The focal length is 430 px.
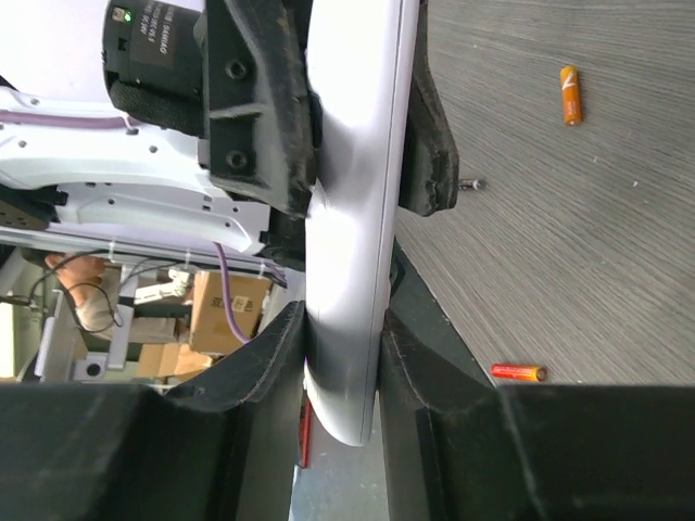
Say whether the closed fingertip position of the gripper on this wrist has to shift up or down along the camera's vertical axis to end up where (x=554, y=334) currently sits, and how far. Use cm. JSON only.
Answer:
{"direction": "down", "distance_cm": 3.2}

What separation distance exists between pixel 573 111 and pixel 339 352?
10.24 inches

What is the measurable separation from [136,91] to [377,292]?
0.181 metres

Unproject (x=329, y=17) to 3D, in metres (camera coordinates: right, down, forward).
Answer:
(-0.004, -0.050, 0.087)

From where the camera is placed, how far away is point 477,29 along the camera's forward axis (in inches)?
16.24

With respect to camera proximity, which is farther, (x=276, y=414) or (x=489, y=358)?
(x=489, y=358)

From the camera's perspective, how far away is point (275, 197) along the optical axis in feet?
0.328

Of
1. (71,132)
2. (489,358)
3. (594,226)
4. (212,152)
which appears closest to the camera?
(212,152)

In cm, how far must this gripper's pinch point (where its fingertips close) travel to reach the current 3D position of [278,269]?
72.7

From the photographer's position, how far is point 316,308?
0.122m

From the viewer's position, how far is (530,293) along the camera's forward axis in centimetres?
30.9

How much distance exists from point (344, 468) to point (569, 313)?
0.361 m

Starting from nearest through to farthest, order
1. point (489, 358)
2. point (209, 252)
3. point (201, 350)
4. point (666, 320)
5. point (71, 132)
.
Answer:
point (666, 320), point (71, 132), point (489, 358), point (209, 252), point (201, 350)

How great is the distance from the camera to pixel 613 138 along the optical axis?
267mm

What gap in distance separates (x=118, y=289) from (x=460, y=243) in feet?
2.202

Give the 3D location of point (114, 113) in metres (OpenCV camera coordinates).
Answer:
(-0.163, -0.102, 0.293)

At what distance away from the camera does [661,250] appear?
23.0cm

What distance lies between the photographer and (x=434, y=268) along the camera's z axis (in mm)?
421

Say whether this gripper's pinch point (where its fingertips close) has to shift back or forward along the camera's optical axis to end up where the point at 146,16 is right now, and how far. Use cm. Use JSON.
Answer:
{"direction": "forward", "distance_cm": 5.3}

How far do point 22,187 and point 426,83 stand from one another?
1.202 feet

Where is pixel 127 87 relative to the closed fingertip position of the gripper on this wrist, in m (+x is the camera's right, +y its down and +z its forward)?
(-0.109, -0.106, 0.064)

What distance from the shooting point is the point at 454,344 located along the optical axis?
14.83 inches

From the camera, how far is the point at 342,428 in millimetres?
135

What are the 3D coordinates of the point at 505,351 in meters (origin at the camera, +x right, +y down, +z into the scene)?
(0.119, 0.069, 0.322)

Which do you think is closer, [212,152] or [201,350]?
[212,152]

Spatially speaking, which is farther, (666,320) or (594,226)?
(594,226)

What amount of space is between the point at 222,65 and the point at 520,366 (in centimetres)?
26.9
